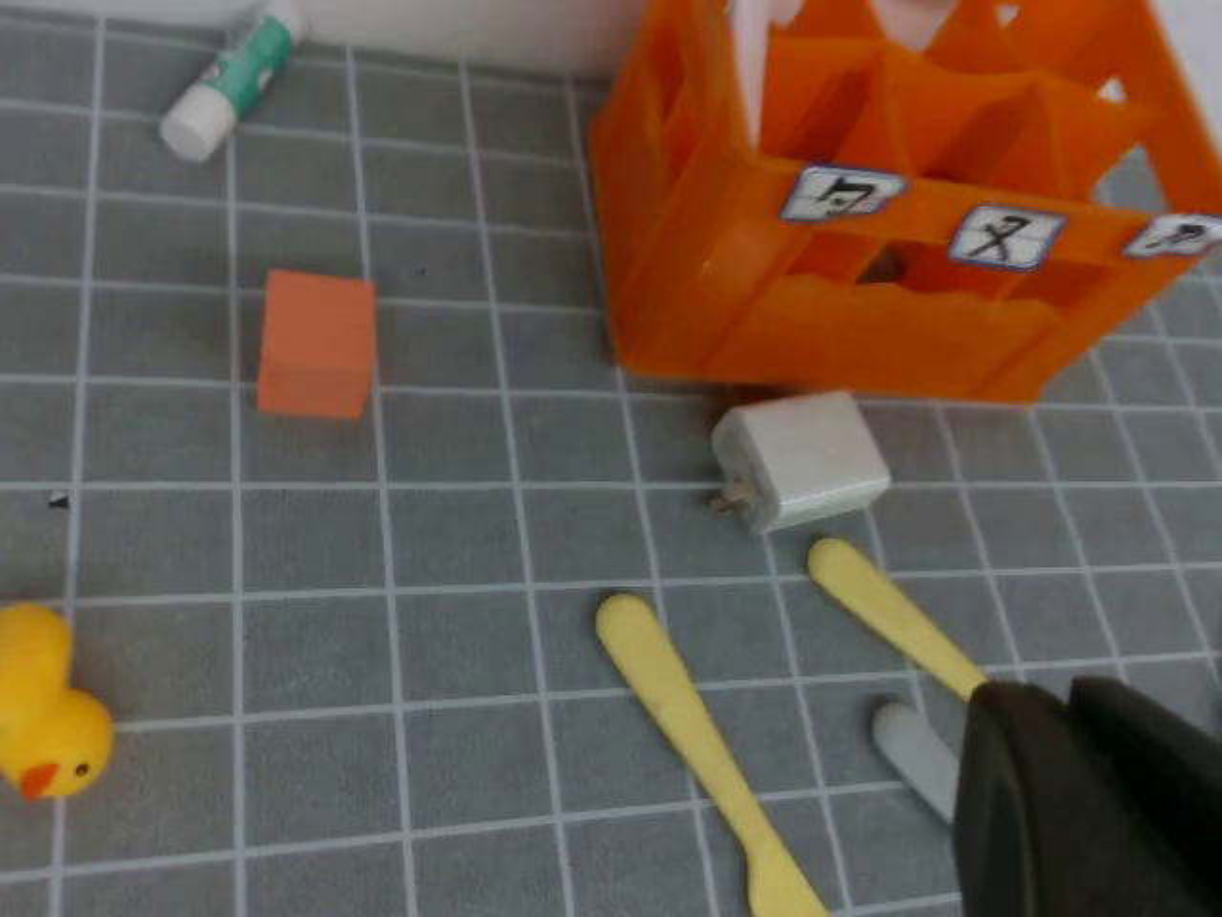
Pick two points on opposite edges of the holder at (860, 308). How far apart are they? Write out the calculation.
Physical span: about 14.6 cm
Opposite edges: (905, 48), (905, 396)
Span in the image = 396 - 48 = 348 px
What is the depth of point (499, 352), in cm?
45.1
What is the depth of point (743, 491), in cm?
43.9
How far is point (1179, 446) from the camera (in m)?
0.551
